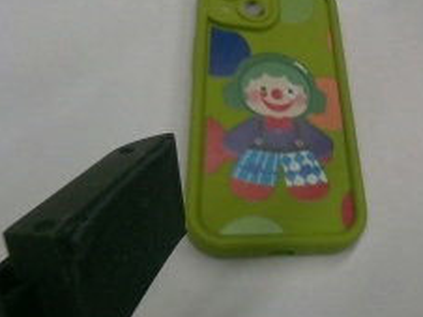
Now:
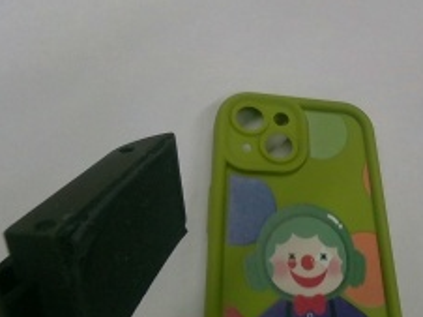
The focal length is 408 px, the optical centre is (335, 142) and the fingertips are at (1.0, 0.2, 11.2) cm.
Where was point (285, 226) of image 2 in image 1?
[258, 67]
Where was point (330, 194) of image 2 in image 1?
[297, 48]
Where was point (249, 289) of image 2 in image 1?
[227, 107]
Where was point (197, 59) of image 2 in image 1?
out of view
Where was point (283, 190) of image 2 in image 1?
[257, 41]
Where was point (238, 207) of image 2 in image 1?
[218, 50]
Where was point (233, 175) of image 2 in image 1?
[213, 27]
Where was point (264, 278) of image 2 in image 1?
[240, 101]
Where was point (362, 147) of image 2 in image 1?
[326, 17]
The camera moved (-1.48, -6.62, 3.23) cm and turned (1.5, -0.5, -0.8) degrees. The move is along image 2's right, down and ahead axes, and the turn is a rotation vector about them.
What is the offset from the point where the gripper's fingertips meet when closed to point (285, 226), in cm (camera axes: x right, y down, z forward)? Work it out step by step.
In image 1: (258, 67)
Lens distortion: small
With the camera's turn undone = (258, 67) rotated by (-1.5, 0.5, 0.8) degrees = (263, 77)
Shift in y = 77 − 226 = -149 px
Pixels from centre = 77 − 142 = -65 px
Depth = (focal length × move down − pixels from centre × move ahead) ÷ shift = (408 × (-6.62) − (-65) × 3.23) ÷ (-149) = (-2700.96 − (-209.95)) ÷ (-149) = -2491.01 ÷ (-149) = 16.7 cm
Right of the camera = (x − centre x) × depth ÷ focal length = (285 − 335) × 16.7 ÷ 408 = -2.0 cm
Down from the camera = (y − centre y) × depth ÷ focal length = (226 − 142) × 16.7 ÷ 408 = 3.4 cm
From the fingertips = (right, down, depth) − fingertips = (-2.0, 3.4, 16.7) − (1.0, 0.2, 11.2) = (-3.0, 3.2, 5.5) cm
Is that point where the fingertips would close? no
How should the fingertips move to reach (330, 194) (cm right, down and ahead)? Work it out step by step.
In image 1: (297, 48)
Lens distortion: small
With the camera's turn undone = (297, 48) rotated by (-1.5, 0.5, 0.8) degrees = (302, 59)
Shift in y = 59 − 194 = -135 px
Pixels from centre = 59 − 142 = -83 px
Depth = (focal length × move down − pixels from centre × move ahead) ÷ shift = (408 × (-6.62) − (-83) × 3.23) ÷ (-135) = (-2700.96 − (-268.09)) ÷ (-135) = -2432.87 ÷ (-135) = 18.0 cm
Right of the camera = (x − centre x) × depth ÷ focal length = (330 − 335) × 18.0 ÷ 408 = -0.2 cm
Down from the camera = (y − centre y) × depth ÷ focal length = (194 − 142) × 18.0 ÷ 408 = 2.3 cm
From the fingertips = (right, down, depth) − fingertips = (-0.2, 2.3, 18.0) − (1.0, 0.2, 11.2) = (-1.2, 2.1, 6.8) cm
Is that point where the fingertips would close? no
